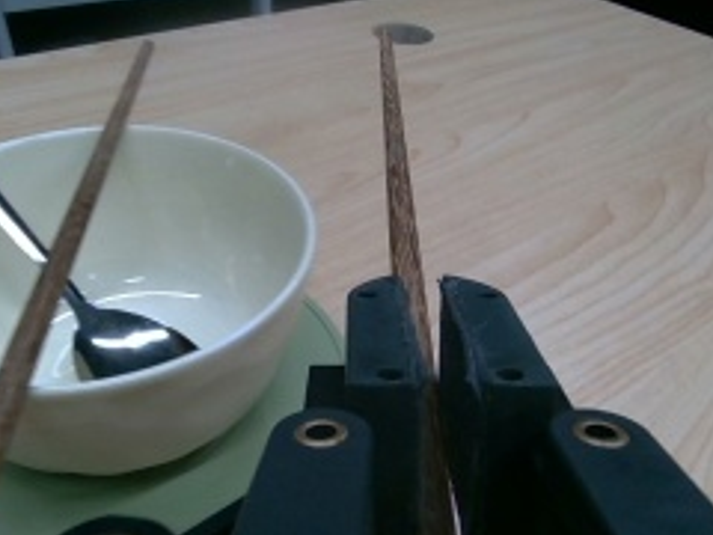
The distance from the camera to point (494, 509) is 78 millimeters.
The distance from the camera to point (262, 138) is 371 millimeters.
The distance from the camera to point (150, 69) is 435 millimeters.
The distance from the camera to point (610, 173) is 371 millimeters.
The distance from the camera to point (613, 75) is 491 millimeters.
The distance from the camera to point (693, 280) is 297 millimeters.
